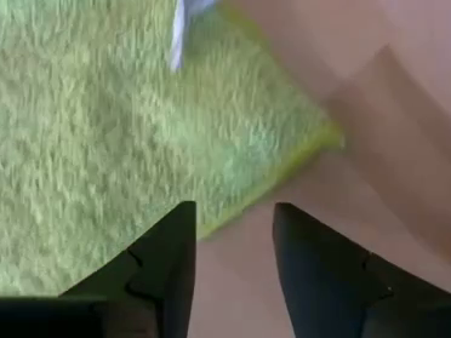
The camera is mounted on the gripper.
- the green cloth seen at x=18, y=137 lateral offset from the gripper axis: Left by 7.8 cm.
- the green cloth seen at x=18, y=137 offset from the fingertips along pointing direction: 3.8 cm.
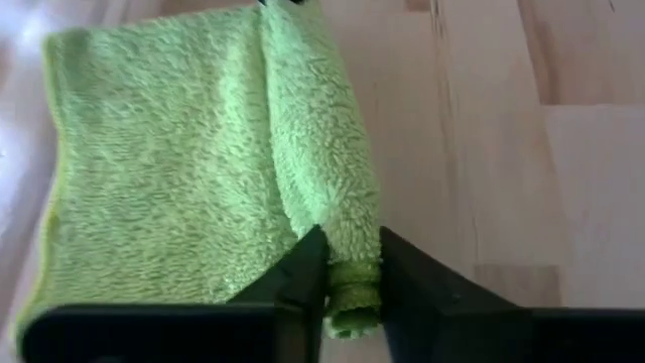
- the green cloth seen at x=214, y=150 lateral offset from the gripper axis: Left by 5.6 cm.
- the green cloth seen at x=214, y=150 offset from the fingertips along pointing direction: 3.5 cm.
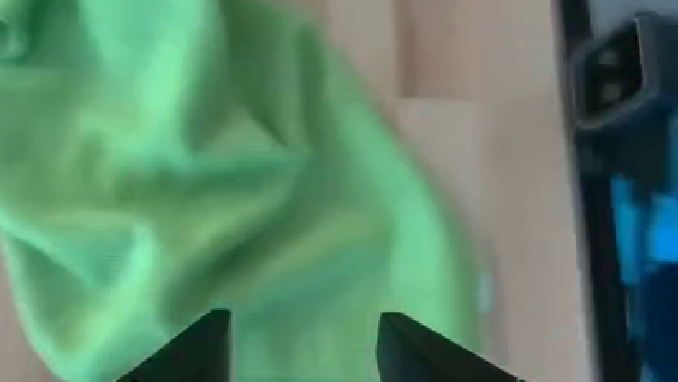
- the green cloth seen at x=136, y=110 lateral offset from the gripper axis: Left by 7.0 cm.
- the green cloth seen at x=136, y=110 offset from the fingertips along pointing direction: 15.1 cm.
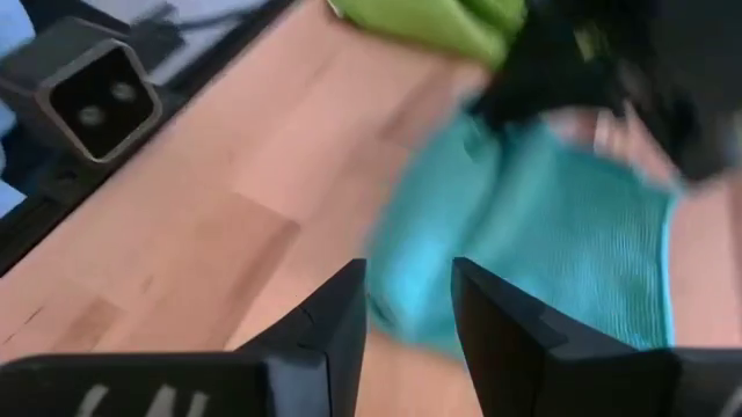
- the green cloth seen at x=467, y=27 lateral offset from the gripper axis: Right by 5.1 cm.
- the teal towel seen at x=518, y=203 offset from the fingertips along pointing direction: 8.9 cm.
